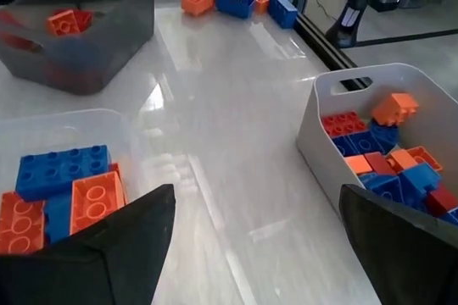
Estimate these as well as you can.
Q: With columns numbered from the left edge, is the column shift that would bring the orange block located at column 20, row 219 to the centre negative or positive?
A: positive
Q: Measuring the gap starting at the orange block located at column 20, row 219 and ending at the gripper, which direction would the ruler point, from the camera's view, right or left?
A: right
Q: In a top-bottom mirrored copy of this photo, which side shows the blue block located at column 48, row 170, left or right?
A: left
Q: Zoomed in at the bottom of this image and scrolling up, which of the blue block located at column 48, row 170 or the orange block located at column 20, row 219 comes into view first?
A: the orange block
